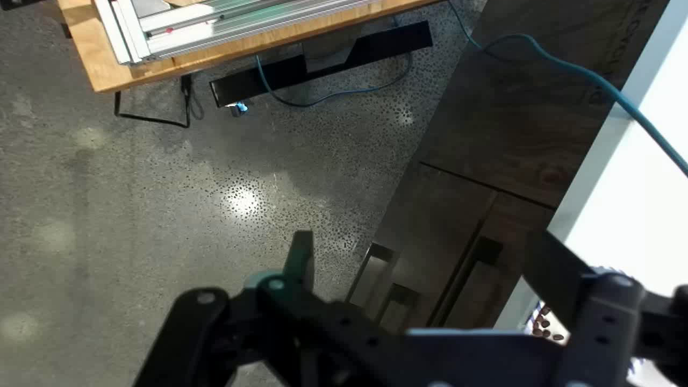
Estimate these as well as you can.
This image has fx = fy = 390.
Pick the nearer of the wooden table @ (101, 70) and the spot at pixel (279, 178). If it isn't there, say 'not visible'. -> wooden table @ (101, 70)
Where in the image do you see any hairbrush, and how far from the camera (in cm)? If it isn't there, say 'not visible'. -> not visible
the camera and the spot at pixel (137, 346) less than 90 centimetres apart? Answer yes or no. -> No.
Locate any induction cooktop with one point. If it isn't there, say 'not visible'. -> not visible
